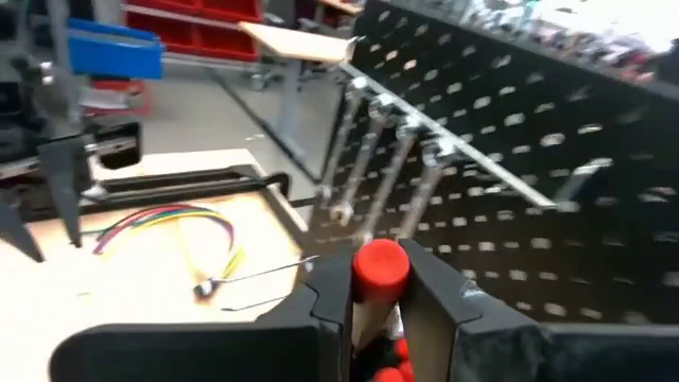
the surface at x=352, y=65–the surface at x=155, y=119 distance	2663 millimeters
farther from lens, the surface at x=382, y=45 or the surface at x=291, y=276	The surface at x=291, y=276
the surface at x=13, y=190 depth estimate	502 millimeters
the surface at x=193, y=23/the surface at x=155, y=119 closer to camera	The surface at x=155, y=119
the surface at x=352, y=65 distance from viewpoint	317 millimeters
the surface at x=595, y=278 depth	169 millimeters
